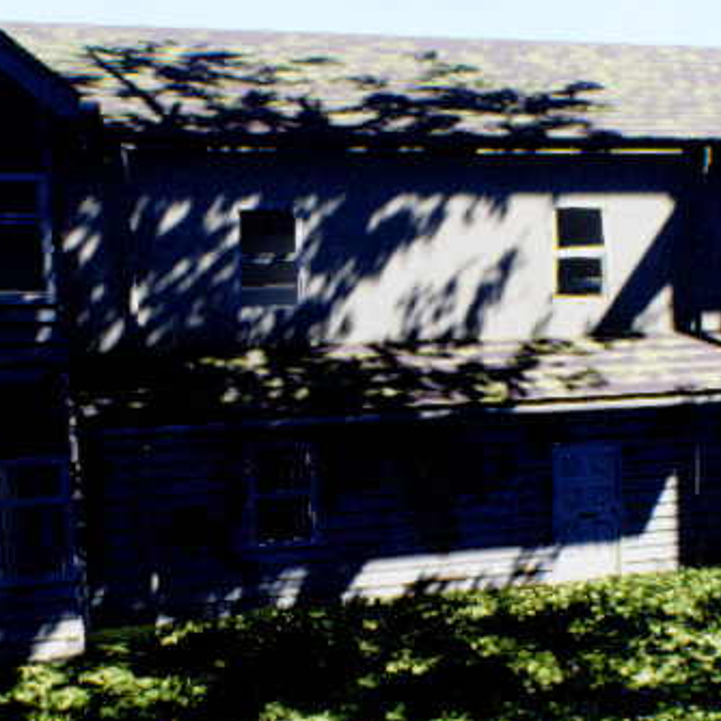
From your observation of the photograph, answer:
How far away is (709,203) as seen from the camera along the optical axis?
500 inches

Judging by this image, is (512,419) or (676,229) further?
(676,229)

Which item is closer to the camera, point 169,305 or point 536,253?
point 169,305

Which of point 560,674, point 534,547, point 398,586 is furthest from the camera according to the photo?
point 534,547

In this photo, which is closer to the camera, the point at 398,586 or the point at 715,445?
the point at 398,586

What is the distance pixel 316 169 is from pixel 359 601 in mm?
6531

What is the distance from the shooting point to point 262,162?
34.9ft

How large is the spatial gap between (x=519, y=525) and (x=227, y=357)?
534cm

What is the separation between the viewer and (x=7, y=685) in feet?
23.7

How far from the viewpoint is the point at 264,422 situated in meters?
8.75

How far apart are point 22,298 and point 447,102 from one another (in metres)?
7.89

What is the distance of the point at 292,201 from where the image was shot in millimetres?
10696

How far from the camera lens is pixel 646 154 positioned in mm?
12289

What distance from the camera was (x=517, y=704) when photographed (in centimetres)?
665

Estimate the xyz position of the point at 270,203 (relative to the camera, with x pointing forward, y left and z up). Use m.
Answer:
(10.58, 1.38, 2.22)

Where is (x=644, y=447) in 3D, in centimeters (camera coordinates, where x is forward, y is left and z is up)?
(1193, -459, -152)

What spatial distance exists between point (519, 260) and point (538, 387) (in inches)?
92.2

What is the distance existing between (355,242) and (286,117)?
85.2 inches

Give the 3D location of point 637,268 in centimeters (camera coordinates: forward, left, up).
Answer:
(1221, -438, 136)

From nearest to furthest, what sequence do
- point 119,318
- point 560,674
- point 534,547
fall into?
1. point 560,674
2. point 119,318
3. point 534,547

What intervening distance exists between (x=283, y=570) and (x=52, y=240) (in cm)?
569

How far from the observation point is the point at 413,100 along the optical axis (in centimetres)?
1269

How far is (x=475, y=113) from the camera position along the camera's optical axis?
12.4 m
